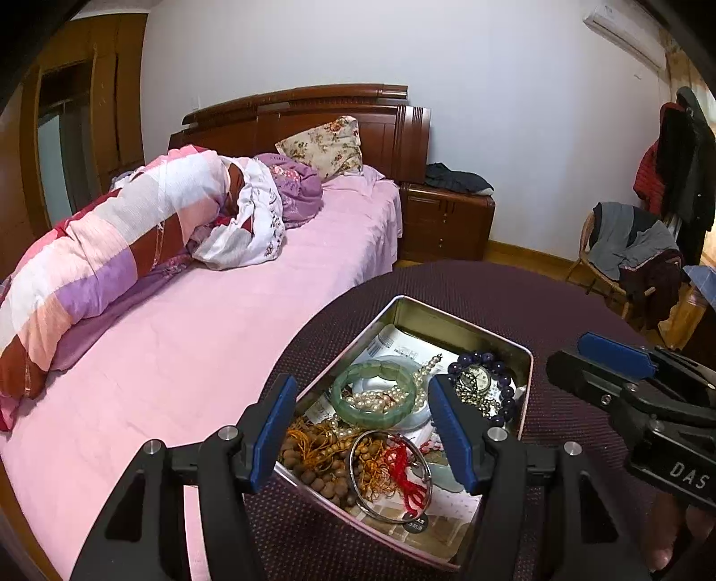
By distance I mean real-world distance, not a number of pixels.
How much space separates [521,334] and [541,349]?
34mm

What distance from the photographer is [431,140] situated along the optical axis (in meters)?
1.488

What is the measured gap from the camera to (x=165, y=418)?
0.324 m

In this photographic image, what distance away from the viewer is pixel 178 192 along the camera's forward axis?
534 millimetres

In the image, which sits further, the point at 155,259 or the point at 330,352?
the point at 155,259

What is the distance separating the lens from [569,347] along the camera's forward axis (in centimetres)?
28.0

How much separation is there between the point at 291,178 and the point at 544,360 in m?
0.931

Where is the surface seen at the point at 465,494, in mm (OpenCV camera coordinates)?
(77, 137, 159)

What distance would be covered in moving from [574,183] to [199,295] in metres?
2.205

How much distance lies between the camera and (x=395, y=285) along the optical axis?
0.368 meters

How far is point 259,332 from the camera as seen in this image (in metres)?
0.493

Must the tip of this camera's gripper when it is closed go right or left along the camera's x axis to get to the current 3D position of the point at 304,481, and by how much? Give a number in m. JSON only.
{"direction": "left", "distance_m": 0.029}

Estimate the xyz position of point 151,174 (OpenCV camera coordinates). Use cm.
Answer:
(-52.5, -33.9, 48.1)

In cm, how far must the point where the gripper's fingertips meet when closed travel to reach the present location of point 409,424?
9.5

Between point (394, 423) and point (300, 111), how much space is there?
1810 mm

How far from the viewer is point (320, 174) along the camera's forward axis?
4.152ft

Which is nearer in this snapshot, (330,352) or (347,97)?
(330,352)

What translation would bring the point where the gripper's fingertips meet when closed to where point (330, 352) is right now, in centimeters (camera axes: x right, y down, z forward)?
(-2.9, 0.9, 14.0)

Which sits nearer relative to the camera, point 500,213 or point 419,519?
point 419,519

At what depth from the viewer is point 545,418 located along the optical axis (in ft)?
0.686

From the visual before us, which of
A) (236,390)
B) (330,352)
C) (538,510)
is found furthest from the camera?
(236,390)

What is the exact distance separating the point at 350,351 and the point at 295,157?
4.696ft

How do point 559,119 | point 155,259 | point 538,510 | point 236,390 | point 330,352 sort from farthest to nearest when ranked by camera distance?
point 559,119
point 155,259
point 236,390
point 330,352
point 538,510

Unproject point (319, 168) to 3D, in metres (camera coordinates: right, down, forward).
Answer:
(-0.208, -0.711, 1.257)

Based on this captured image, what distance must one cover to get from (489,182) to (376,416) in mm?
1862

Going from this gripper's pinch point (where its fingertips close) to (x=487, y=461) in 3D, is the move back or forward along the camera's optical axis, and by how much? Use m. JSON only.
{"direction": "back", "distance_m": 0.065}

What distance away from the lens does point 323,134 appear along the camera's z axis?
1279 millimetres
